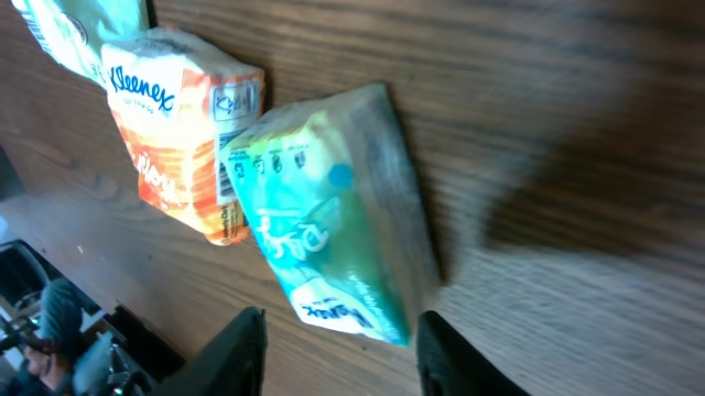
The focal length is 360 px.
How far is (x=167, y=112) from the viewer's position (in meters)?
0.11

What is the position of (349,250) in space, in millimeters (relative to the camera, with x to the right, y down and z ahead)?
(0, 14, 92)

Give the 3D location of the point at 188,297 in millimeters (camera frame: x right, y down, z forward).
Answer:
(-118, 75, 262)

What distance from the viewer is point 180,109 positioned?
0.354 feet

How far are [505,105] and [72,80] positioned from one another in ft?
0.80

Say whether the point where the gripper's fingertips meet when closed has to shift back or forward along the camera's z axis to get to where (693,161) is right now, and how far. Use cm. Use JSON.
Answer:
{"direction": "back", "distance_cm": 2.4}

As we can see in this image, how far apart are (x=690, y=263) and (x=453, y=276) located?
0.06m

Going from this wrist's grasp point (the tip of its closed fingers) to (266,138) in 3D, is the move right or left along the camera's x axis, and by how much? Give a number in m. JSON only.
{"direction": "left", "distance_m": 0.021}

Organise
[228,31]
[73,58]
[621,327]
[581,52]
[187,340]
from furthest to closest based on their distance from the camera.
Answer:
[187,340]
[73,58]
[228,31]
[621,327]
[581,52]

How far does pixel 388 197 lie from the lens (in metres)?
0.10

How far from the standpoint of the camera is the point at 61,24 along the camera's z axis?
13.2 cm

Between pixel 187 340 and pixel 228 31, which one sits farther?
pixel 187 340

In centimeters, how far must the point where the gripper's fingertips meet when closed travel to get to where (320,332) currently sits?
9.3

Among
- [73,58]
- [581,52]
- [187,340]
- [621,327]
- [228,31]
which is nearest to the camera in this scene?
[581,52]

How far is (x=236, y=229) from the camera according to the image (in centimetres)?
14.2

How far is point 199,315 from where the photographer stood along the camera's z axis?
26.6 cm

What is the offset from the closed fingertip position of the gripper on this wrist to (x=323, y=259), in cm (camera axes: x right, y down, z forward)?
(-0.7, -1.8, 0.1)

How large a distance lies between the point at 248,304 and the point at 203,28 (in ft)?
0.49

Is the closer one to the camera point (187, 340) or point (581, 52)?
point (581, 52)

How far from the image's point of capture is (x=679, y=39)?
6.4cm

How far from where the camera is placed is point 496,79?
84 mm

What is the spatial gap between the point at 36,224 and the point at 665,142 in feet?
1.99

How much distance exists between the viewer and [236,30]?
122 millimetres

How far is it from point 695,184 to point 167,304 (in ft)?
1.08

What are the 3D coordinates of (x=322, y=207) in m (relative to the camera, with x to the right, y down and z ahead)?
(-0.007, 0.003, 0.089)

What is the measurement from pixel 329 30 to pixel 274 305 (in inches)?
5.70

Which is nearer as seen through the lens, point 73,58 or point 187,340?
point 73,58
